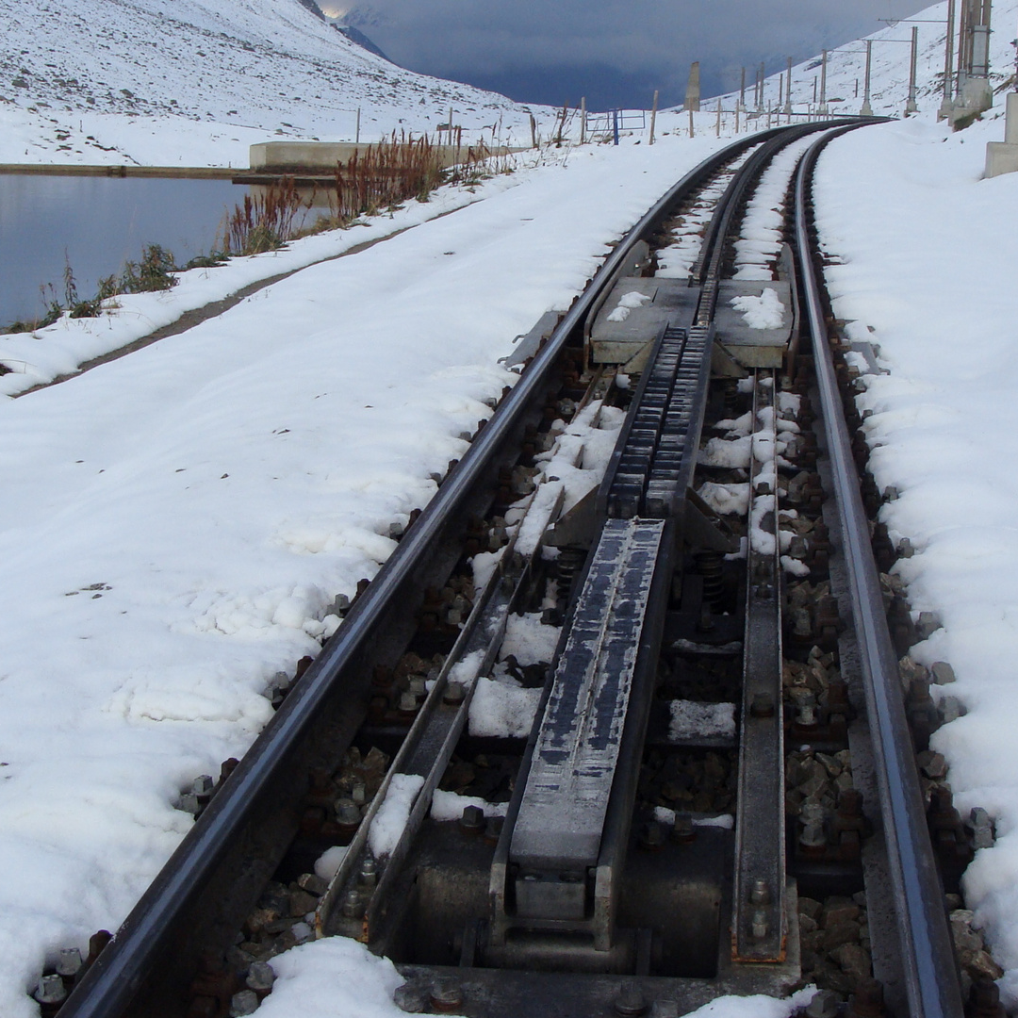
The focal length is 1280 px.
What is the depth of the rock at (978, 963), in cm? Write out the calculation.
Endpoints: (961, 966), (1001, 966)
Real span ≈ 7.5 cm
Span in pixels = 1001 - 961 = 40 px
Distance = focal length × real span / span in pixels = 1280 × 7.5 / 40 = 240.0 cm
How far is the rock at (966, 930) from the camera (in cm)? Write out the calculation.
Endpoints: (962, 909), (970, 950)
Real span ≈ 8.2 cm
Span in pixels = √((970 - 962)² + (950 - 909)²) = 42 px
Distance = focal length × real span / span in pixels = 1280 × 8.2 / 42 = 249.9 cm
